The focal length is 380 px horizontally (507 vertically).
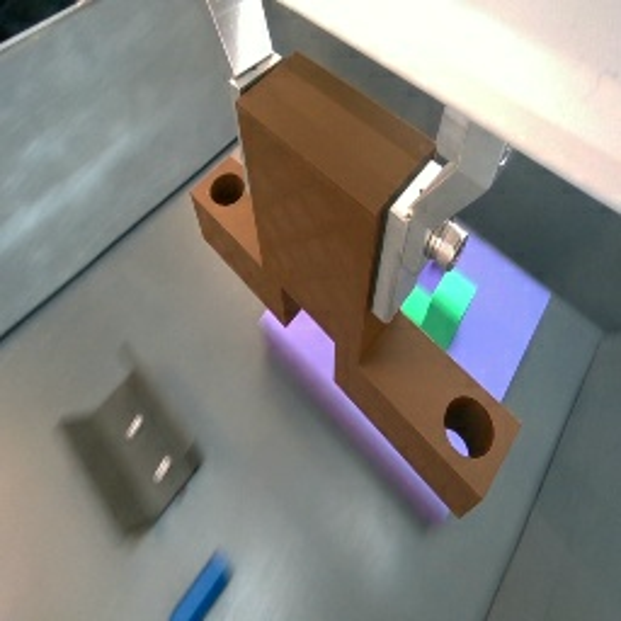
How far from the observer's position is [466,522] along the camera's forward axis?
373mm

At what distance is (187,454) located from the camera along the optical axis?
37.4 centimetres

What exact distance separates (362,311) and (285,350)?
0.288 metres

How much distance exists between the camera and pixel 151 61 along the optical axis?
0.530 meters

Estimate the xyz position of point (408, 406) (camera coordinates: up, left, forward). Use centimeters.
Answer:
(-2.8, -4.1, 14.6)

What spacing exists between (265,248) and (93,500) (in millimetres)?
338

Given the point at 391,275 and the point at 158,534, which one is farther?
the point at 158,534

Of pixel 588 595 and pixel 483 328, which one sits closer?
pixel 588 595

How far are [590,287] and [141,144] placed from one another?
1.955 ft

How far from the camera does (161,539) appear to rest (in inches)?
14.41

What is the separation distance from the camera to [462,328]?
1.319ft

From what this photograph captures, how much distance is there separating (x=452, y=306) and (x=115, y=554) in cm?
36.6

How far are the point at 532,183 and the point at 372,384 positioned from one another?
1.364 ft

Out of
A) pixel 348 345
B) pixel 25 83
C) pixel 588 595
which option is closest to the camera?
pixel 348 345

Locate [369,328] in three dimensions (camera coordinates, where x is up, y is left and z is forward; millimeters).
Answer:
(-5, -25, 141)

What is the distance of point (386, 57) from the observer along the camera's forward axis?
70 mm

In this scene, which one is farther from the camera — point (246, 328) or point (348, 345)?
point (246, 328)

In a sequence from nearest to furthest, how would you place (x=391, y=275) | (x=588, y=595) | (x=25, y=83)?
(x=391, y=275)
(x=588, y=595)
(x=25, y=83)

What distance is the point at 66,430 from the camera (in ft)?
1.223

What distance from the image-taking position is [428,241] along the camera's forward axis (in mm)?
103

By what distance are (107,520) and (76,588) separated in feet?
0.156

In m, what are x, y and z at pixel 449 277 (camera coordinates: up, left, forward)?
(0.023, -0.140, 0.361)

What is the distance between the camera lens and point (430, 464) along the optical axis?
149 millimetres
